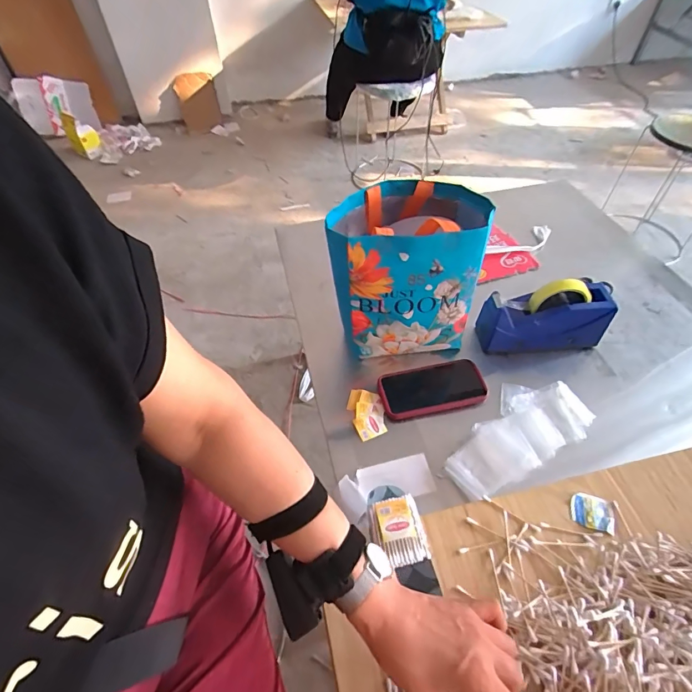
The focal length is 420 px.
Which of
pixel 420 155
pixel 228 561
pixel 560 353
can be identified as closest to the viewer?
pixel 228 561

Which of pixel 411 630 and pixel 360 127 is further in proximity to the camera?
pixel 360 127

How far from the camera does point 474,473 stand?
58.6cm

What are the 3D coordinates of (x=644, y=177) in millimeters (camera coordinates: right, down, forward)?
(1581, -896, 2207)

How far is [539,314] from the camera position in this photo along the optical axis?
2.297 ft

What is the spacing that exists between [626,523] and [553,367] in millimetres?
289

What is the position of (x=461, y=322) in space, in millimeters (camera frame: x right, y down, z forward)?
(194, -40, 700)

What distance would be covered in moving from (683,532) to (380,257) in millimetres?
520

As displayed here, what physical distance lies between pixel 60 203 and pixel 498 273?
2.780ft

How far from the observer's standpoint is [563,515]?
50.9cm

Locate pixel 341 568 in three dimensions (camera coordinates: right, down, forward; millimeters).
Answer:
(-4, 184, 344)

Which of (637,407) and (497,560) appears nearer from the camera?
(497,560)

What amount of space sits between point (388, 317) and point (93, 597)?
0.518 m

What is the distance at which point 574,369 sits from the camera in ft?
2.389

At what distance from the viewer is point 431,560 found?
47.1 centimetres

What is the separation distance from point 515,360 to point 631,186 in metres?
2.071

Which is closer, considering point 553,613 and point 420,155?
point 553,613

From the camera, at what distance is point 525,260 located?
918 millimetres

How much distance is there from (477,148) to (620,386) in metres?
1.934

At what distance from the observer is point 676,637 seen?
0.401 m

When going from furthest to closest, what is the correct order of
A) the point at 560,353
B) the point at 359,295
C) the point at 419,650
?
the point at 560,353, the point at 359,295, the point at 419,650

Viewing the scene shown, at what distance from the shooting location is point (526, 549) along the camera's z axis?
481 millimetres

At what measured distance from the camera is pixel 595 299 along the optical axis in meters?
0.692
